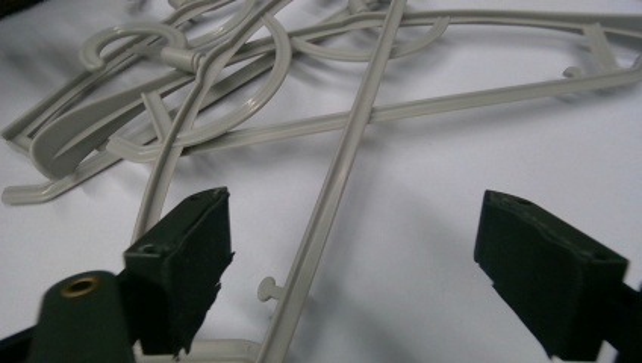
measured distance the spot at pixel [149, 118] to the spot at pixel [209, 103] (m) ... 0.045
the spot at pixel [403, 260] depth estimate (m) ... 0.164
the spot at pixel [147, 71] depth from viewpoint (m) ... 0.257
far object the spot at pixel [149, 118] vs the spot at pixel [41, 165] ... spot at pixel [149, 118]
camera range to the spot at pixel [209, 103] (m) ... 0.229
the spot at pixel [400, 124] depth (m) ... 0.215
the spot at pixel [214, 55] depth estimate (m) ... 0.217
